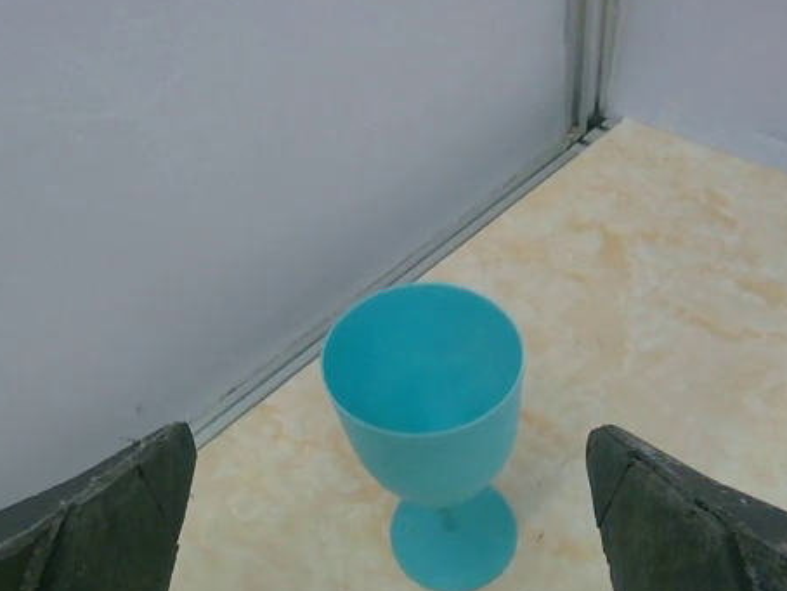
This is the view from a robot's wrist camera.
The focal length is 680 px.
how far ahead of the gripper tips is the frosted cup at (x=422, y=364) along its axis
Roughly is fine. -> 0.12 m
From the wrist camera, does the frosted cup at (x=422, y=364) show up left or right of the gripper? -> right
